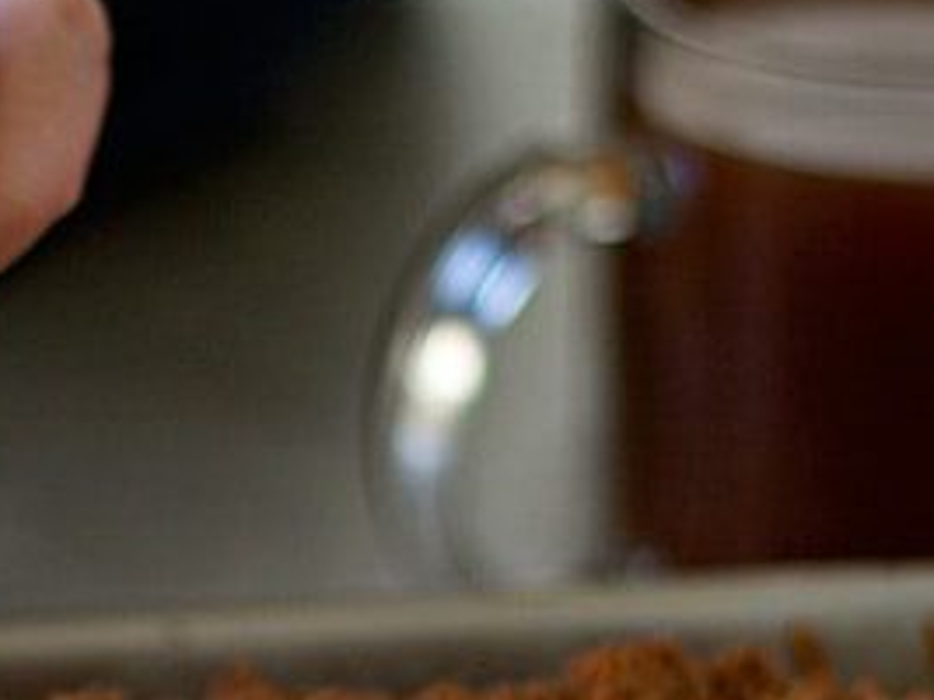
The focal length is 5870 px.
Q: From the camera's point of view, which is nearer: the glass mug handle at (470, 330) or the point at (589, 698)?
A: The point at (589, 698).
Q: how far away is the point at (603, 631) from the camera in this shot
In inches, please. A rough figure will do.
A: 26 in.
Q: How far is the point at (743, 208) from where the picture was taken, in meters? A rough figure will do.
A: 0.74 m.
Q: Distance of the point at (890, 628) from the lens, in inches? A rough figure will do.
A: 26 in.
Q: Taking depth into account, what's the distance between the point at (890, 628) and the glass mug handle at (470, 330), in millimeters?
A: 106 mm.
